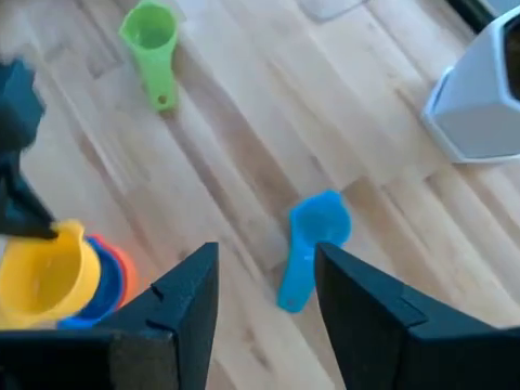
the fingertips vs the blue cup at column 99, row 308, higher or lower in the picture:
Higher.
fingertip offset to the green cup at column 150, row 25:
125 millimetres to the left; 104 millimetres up; 403 millimetres forward.
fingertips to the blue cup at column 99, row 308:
290 millimetres.
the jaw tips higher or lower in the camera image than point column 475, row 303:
Higher.
